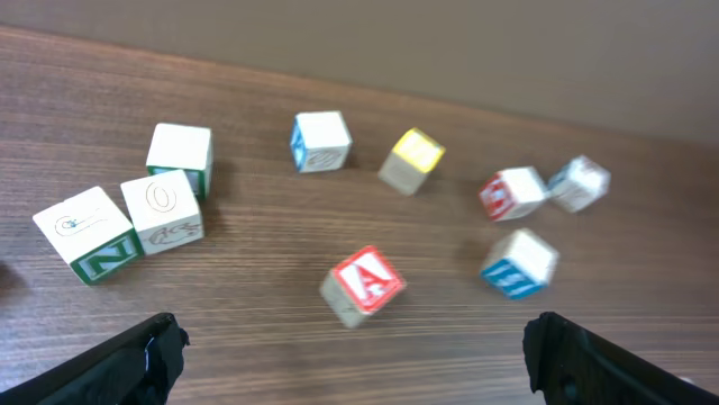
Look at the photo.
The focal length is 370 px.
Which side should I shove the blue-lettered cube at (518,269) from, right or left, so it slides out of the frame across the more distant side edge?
right

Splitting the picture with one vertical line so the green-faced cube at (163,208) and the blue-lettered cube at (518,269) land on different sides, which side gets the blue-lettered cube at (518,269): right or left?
right

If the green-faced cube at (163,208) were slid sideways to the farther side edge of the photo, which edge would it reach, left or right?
right

